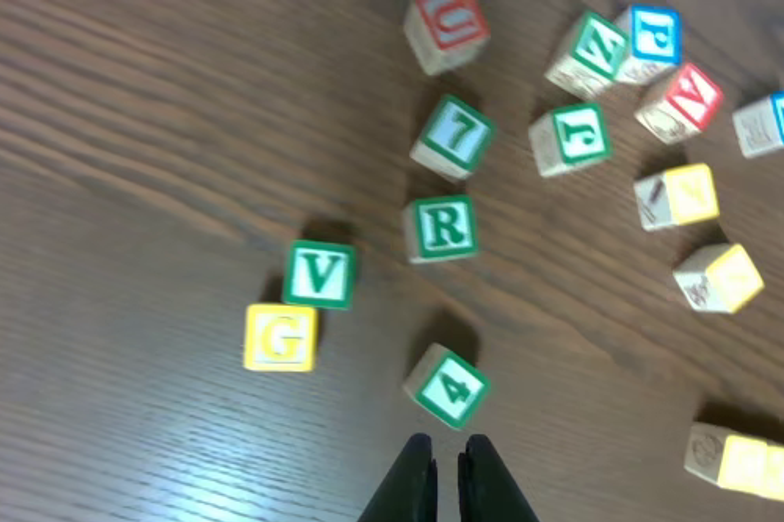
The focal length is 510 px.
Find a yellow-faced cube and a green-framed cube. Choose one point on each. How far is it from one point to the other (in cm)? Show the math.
Yellow-faced cube: pixel (281, 326), depth ≈ 23.5 cm
Green-framed cube: pixel (320, 279), depth ≈ 24.0 cm
Difference across the image ≈ 2.8 cm
Depth difference = 24.0 - 23.5 = 0.5 cm
Straight-line distance = √(difference across the image² + depth difference²) = √(2.8² + 0.5²) = 2.8 cm
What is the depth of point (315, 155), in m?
0.270
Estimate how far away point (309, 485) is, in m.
0.268
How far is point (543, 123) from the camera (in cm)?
28.1
